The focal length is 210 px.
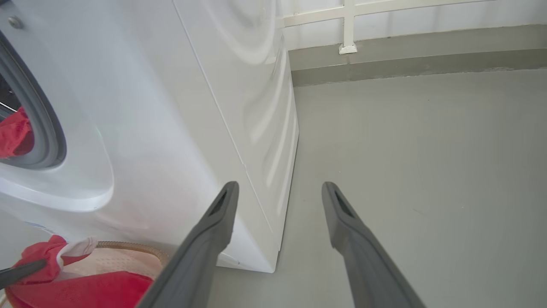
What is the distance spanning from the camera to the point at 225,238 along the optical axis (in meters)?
0.087

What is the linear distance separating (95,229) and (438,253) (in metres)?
0.661

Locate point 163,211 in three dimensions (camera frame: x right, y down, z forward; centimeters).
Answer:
(-14.6, 5.2, 27.6)

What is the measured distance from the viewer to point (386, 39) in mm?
995

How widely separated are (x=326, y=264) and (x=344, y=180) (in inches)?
9.07

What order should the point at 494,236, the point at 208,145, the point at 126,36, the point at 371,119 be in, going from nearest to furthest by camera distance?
the point at 126,36, the point at 208,145, the point at 494,236, the point at 371,119

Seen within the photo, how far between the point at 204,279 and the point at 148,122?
0.140m

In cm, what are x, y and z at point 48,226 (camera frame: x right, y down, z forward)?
(-51.5, 12.3, 45.8)

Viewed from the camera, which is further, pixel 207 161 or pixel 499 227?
pixel 499 227

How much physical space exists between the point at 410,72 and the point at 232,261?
97.5cm

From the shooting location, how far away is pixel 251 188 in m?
0.292

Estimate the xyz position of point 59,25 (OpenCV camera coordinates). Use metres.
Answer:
(-0.124, -0.086, 0.113)

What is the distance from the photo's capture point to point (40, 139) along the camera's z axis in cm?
23.2

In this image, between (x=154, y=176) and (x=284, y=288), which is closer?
(x=154, y=176)

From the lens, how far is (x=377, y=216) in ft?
1.562

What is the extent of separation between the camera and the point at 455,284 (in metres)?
0.359

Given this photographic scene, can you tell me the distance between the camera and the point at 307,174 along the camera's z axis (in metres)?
0.604

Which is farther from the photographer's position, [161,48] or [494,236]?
[494,236]

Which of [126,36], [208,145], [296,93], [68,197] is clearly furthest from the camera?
[296,93]

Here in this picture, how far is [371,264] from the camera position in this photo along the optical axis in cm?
6.6

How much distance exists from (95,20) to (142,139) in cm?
8.7

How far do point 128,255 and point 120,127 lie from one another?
317mm

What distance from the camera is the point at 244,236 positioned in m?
0.293
